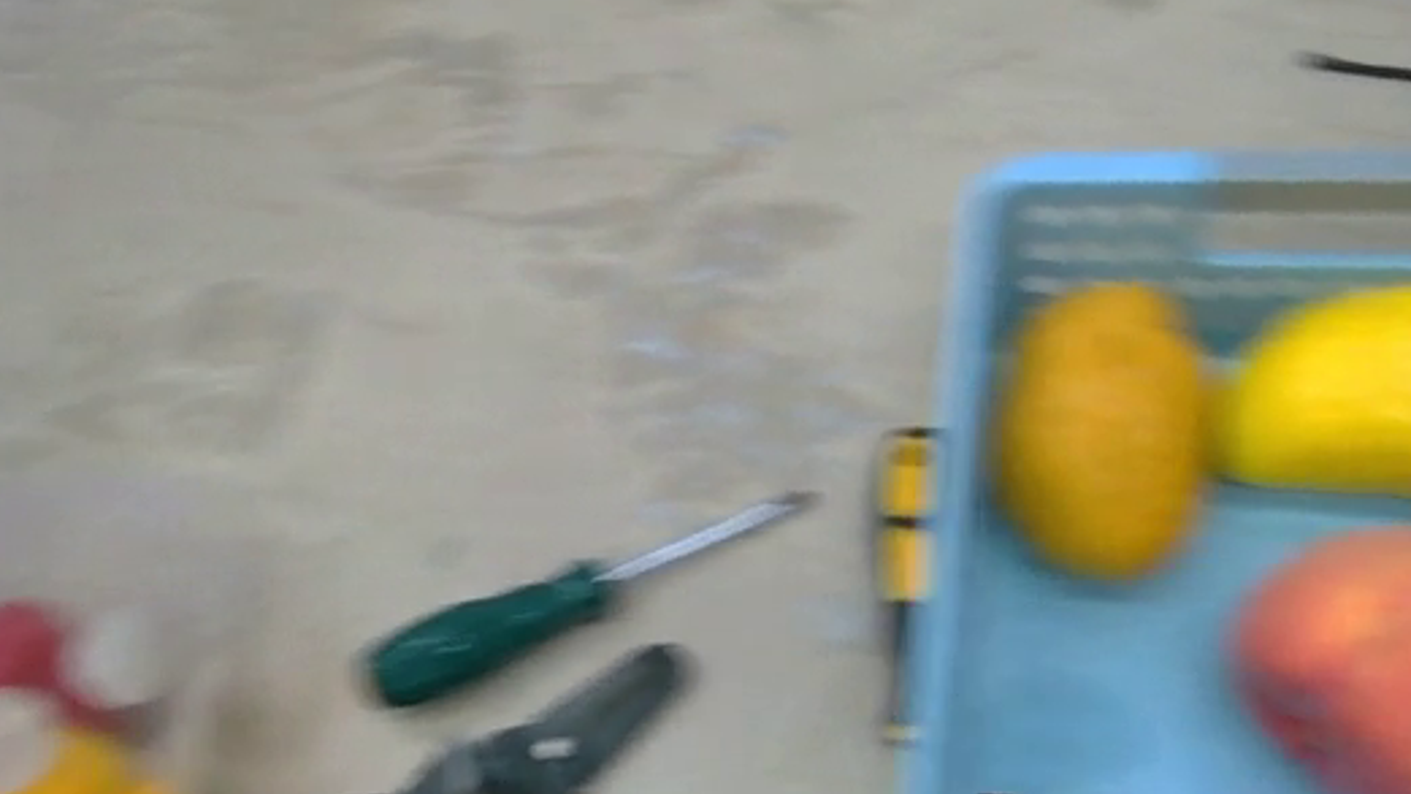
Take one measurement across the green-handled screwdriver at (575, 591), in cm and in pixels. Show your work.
True span ~ 15.4 cm
Opposite edges: (372, 684), (796, 491)
Span in pixels = sqrt((796 - 372)**2 + (684 - 491)**2) = 466 px
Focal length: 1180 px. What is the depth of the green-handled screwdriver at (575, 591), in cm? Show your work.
Distance = focal length * true span / span in pixels = 1180 * 15.4 / 466 = 39.0 cm
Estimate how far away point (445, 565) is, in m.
0.42
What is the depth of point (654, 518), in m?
0.41
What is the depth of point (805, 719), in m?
0.37
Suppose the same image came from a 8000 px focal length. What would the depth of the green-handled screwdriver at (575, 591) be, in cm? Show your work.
Distance = focal length * true span / span in pixels = 8000 * 15.4 / 466 = 264.4 cm
